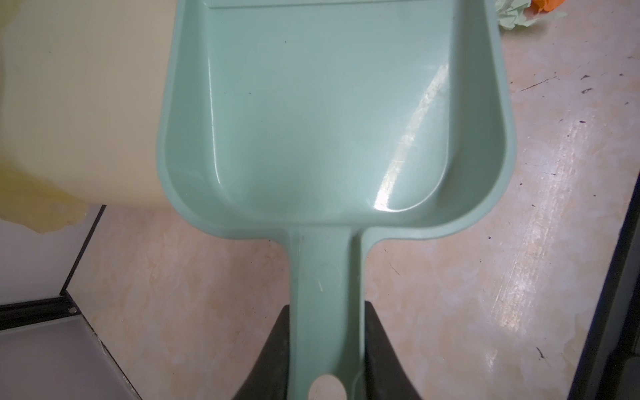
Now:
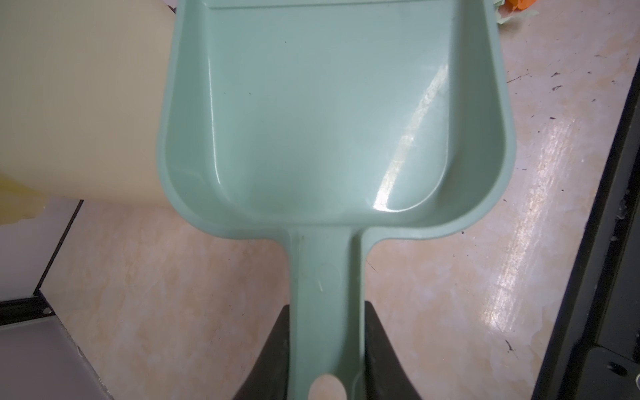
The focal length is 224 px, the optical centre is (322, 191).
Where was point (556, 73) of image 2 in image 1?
[586, 76]
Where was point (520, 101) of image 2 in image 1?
[547, 105]
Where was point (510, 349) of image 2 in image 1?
[541, 356]
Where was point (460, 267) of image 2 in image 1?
[487, 272]
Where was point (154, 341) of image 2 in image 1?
[178, 341]
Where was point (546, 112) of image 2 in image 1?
[576, 115]
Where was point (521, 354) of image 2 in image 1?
[553, 362]
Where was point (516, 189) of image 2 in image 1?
[545, 194]
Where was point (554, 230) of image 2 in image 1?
[586, 236]
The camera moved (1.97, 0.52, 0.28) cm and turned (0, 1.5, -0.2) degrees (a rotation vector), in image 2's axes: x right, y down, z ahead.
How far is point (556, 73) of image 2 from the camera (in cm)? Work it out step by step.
Same point in image 1: (586, 76)
Lens distortion: small, but non-square pixels can throw off triangulation
Estimated depth ≈ 22.7 cm
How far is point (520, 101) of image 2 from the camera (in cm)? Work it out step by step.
Same point in image 1: (547, 105)
Lens distortion: small
Corrected for the turn = (547, 105) rotated by (0, -1.5, 0.2) degrees = (536, 108)
Disparity in x = 536 - 520 = 16 px
Pixels from centre = 536 - 322 = 214 px
Depth = (focal length · move right - pixels from centre · move ahead) / disparity = (224 · 1.97 - 214 · 0.28) / 16 = (441.28 - 59.92) / 16 = 381.36 / 16 = 23.8 cm
